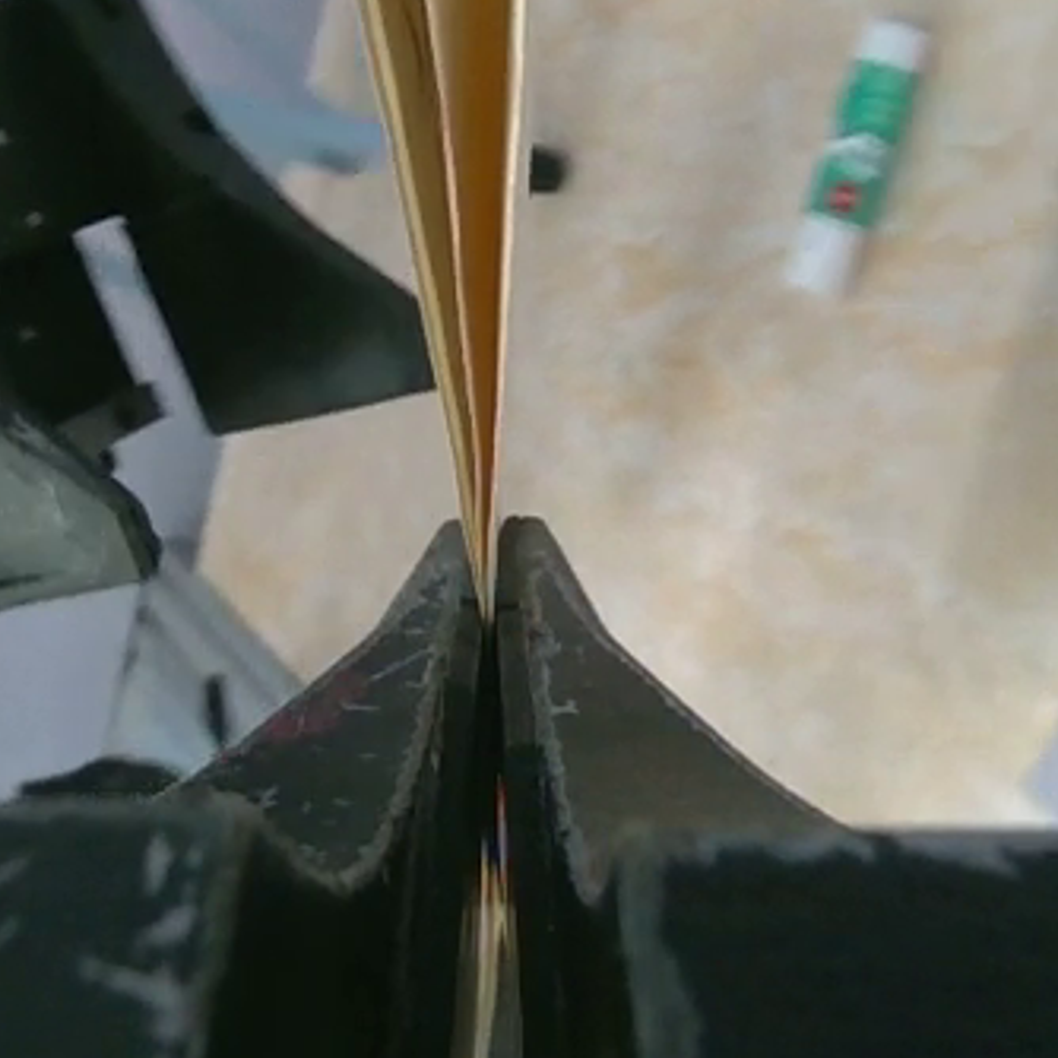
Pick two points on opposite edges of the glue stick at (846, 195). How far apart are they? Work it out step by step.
Real span ≈ 8.6 cm
Edges: (817, 293), (898, 23)
Span in the image = √((898 - 817)² + (293 - 23)²) = 282 px
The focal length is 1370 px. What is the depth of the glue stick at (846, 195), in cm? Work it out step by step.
Distance = focal length × real span / span in the image = 1370 × 8.6 / 282 = 41.8 cm
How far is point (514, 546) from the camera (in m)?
0.131
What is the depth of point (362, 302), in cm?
25.9
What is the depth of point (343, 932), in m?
0.044
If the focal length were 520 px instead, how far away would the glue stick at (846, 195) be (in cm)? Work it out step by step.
Distance = focal length × real span / span in the image = 520 × 8.6 / 282 = 15.9 cm
